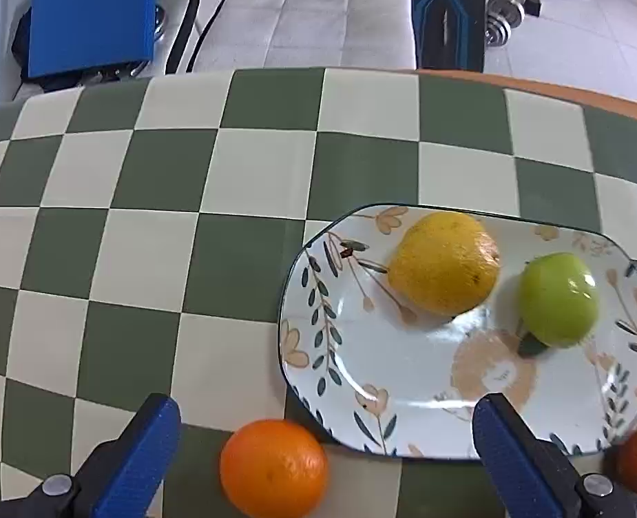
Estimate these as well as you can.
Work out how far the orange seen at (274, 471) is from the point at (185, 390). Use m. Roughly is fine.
They're about 0.09 m apart.

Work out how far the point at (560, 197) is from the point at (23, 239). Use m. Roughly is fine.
They're about 0.45 m apart.

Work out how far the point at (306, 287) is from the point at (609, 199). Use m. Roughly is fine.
They're about 0.26 m apart.

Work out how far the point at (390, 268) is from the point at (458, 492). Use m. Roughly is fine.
They're about 0.15 m apart.

